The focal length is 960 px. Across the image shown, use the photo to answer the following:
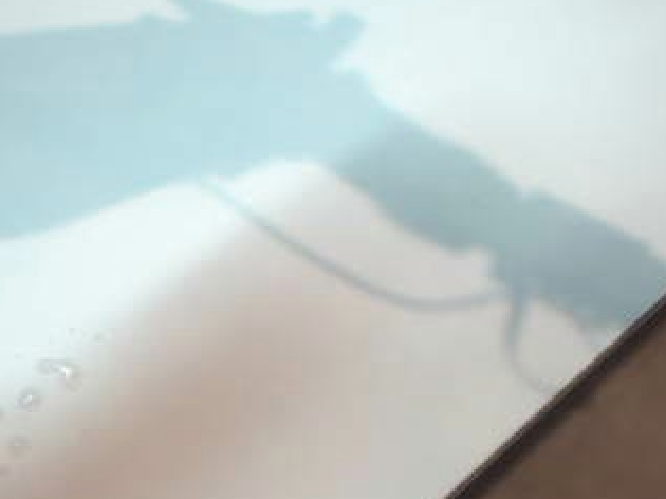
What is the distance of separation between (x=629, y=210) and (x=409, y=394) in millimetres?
197

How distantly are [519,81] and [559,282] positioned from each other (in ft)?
0.53

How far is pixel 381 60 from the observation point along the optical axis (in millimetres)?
622

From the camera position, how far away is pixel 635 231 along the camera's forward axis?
57.0 centimetres

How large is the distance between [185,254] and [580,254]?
22.0cm

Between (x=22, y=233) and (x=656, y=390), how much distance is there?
97.7cm

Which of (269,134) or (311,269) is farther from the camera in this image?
(269,134)

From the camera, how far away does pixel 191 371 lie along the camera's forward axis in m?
0.45

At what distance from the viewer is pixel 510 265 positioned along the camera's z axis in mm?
533

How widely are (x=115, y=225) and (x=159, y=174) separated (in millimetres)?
44

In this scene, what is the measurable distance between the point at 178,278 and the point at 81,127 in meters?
0.12

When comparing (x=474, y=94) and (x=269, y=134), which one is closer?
(x=269, y=134)

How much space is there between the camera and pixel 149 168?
1.721 ft

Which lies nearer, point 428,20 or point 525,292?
point 525,292

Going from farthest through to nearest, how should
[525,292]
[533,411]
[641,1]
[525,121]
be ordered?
[641,1], [525,121], [525,292], [533,411]

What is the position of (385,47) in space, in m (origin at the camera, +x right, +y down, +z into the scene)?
(0.033, -0.129, 0.630)

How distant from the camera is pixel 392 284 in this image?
1.666 feet

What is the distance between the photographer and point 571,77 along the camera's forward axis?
2.124ft

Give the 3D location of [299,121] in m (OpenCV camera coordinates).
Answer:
(-0.020, -0.075, 0.571)

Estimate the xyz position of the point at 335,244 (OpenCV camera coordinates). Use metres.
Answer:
(0.001, -0.003, 0.518)

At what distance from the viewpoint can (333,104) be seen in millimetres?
586

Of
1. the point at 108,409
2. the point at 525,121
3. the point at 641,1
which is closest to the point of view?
the point at 108,409

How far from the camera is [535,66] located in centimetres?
64.7
